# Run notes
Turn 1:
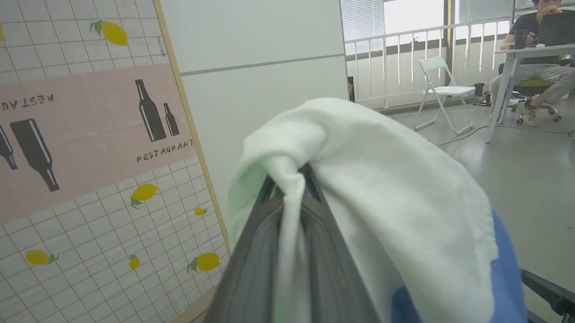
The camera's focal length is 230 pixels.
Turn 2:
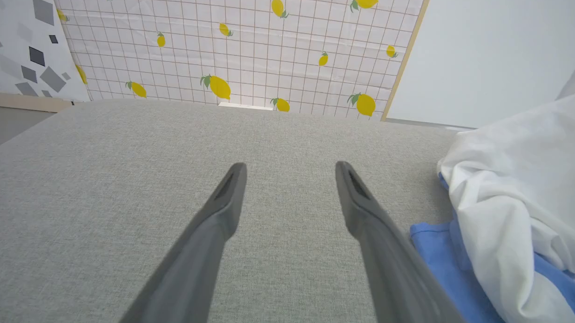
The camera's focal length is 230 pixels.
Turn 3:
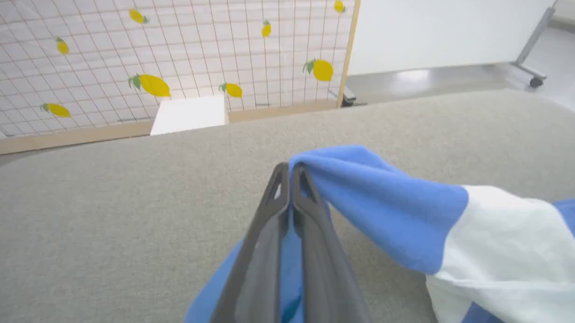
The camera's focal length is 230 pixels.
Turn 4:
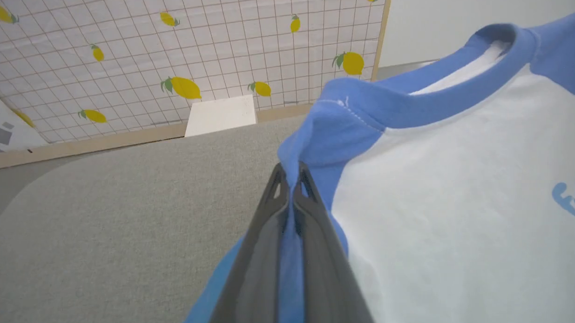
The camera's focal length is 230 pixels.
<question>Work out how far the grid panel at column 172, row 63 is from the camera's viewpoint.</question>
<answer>Depth: 677 millimeters.</answer>
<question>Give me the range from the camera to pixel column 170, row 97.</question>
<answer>Around 754 millimeters.</answer>
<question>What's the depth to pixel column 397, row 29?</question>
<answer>I'd say 905 millimeters.</answer>
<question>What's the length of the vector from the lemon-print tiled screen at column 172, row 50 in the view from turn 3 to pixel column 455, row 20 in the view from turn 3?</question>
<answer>Approximately 1183 millimeters.</answer>
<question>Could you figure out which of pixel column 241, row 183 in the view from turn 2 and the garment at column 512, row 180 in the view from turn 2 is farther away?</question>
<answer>My answer is the garment at column 512, row 180 in the view from turn 2.</answer>
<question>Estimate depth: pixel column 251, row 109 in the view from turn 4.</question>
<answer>Its depth is about 740 millimeters.</answer>
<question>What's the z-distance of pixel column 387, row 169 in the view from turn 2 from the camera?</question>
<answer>291 millimeters.</answer>
